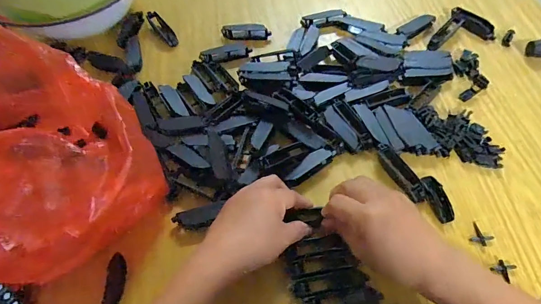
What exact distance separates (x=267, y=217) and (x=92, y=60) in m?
0.39

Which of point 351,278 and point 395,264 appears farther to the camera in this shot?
point 351,278

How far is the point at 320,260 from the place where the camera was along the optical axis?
13.45 inches

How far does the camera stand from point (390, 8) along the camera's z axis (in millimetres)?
561

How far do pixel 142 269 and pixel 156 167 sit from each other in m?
0.11

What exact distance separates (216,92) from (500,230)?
364 millimetres

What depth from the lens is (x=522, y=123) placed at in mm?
429

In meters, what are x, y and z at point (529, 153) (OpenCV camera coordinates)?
(0.306, 0.002, 0.405)

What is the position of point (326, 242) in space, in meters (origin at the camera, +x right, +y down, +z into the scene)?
(0.057, 0.091, 0.346)

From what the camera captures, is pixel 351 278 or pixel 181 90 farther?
pixel 181 90

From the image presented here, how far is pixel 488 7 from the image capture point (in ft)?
1.77

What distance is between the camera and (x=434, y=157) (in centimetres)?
40.3

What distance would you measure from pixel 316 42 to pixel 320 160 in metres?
0.20

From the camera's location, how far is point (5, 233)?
30.0 centimetres

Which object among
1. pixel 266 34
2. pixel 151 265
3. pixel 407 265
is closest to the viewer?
pixel 407 265

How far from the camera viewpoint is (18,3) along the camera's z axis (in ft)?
1.51

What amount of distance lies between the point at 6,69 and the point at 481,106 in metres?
0.56

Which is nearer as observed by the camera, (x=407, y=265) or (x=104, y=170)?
(x=407, y=265)

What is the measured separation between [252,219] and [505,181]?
297 mm

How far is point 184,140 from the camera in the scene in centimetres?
41.6

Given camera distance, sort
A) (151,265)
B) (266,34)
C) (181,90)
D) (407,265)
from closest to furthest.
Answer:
1. (407,265)
2. (151,265)
3. (181,90)
4. (266,34)

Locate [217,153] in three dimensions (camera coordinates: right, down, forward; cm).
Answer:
(-6.2, 0.2, 40.5)

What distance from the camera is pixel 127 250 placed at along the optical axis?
14.28 inches
